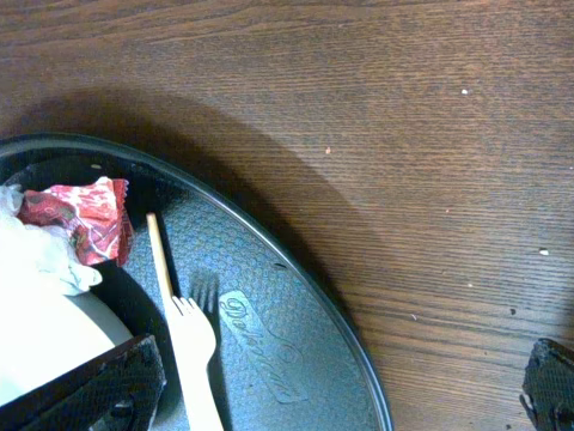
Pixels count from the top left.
Should a rope on the white tissue be pulled rightwards to centre it in the frame?
Yes.
If the white tissue must leave the photo by the nearest side, which way does it travel, left or right?
Left.
